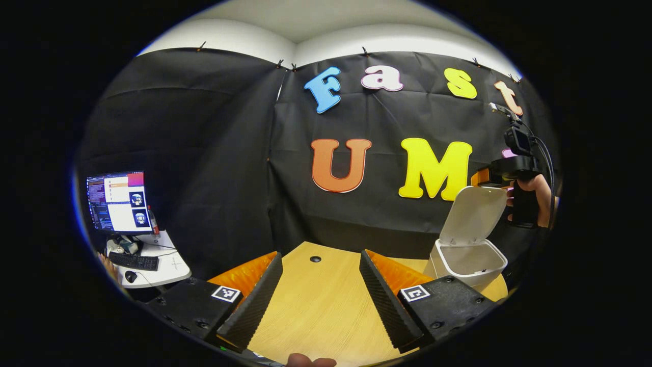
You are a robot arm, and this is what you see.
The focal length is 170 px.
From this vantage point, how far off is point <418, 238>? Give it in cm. 63 centimetres, roughly.
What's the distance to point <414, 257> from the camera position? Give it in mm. I'd say 646 millimetres.
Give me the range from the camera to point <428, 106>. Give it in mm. The depth is 584 millimetres.
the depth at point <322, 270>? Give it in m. I'd estimate 0.55 metres.
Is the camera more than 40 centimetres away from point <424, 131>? yes
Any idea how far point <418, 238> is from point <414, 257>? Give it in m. ~0.12 metres
